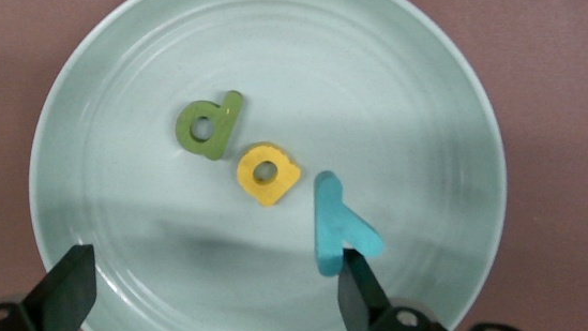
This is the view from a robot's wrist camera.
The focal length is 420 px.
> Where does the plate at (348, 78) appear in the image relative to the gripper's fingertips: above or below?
Above
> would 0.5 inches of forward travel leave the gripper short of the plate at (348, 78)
Yes
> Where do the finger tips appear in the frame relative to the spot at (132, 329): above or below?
Above
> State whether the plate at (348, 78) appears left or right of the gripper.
Right
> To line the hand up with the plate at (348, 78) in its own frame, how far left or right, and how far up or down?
2.2 inches right / 2.7 inches up
